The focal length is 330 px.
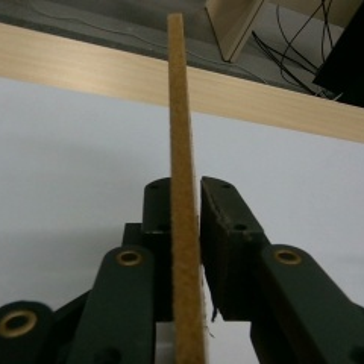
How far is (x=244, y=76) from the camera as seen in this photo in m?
1.70

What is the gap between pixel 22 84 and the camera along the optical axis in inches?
9.11

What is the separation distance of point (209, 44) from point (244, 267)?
1.86 metres

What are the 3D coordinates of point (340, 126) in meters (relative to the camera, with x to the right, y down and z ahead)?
(0.185, -0.065, 0.397)

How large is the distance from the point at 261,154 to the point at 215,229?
210mm

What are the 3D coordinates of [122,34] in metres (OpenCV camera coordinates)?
(-0.283, -0.696, 1.528)

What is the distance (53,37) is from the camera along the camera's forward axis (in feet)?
1.00

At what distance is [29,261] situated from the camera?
16.3cm

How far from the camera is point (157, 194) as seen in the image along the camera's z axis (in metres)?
0.10

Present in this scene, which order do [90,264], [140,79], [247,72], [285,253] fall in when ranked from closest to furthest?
[285,253] < [90,264] < [140,79] < [247,72]

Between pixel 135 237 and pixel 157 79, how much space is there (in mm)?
264

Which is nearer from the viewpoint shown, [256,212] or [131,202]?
[131,202]

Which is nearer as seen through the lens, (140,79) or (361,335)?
(361,335)

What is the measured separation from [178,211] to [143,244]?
14 mm

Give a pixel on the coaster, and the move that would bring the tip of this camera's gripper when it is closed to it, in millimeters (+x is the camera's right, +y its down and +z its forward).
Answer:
(184, 188), offset (-1, -6, -37)

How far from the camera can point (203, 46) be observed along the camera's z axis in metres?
1.73

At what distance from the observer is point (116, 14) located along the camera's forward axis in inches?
63.23

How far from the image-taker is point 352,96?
1.48m
